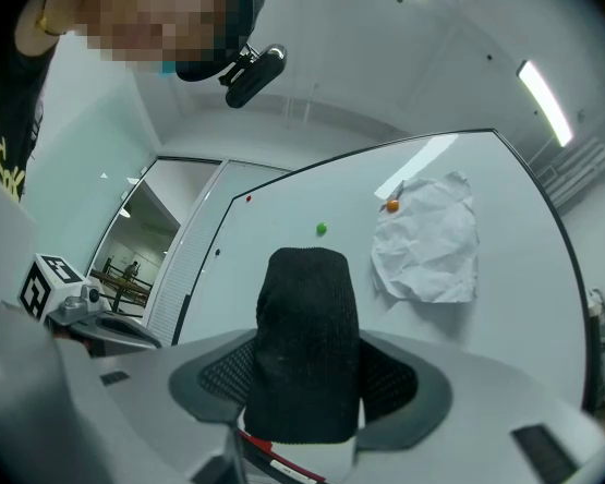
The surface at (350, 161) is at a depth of 519 millimetres.
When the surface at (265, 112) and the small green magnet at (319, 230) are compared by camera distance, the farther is the surface at (265, 112).
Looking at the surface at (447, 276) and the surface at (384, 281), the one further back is the surface at (384, 281).
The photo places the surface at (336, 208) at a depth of 443 millimetres.
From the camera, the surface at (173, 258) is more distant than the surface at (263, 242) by 404 millimetres.
